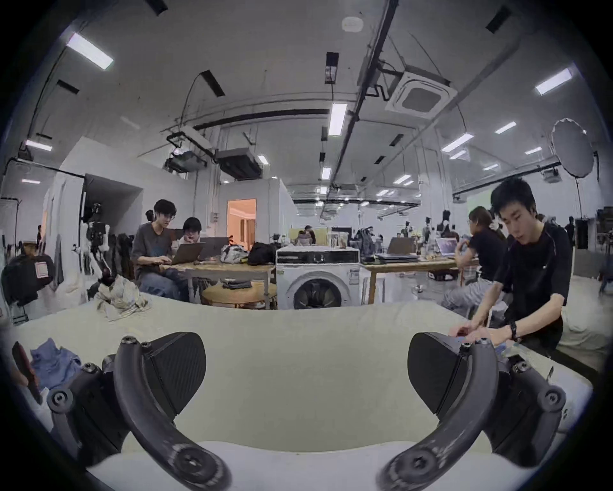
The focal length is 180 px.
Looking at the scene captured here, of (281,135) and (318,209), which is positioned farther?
(318,209)

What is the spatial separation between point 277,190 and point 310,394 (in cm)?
629.5

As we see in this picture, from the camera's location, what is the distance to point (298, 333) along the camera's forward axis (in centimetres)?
62.9

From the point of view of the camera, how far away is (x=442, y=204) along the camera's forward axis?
16.098 feet

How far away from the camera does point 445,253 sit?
4.600 ft

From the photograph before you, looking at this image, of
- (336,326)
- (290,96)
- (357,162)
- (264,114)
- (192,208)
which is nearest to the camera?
(336,326)

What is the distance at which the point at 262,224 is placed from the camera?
609.6cm

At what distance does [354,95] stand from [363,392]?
5.125 metres

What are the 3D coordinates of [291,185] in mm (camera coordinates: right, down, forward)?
(-675, -2741, 8016)

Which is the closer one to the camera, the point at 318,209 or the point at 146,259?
the point at 146,259

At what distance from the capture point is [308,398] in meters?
0.305

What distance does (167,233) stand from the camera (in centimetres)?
152.6

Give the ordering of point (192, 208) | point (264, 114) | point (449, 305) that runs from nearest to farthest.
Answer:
point (449, 305) → point (264, 114) → point (192, 208)

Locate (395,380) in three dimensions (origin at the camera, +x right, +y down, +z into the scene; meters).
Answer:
(0.217, 0.331, 0.330)

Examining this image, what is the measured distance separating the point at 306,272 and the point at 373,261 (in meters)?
0.501

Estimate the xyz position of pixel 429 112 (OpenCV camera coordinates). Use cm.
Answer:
(224.6, -243.6, 221.1)

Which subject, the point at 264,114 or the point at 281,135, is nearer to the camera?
the point at 264,114

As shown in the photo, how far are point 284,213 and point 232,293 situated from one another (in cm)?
546.8

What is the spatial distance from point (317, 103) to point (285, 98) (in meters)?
0.886

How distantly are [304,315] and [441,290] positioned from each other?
9.881ft

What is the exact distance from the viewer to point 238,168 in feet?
16.610

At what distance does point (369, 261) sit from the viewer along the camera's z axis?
4.197 feet

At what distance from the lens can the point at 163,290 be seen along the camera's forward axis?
1.173 metres
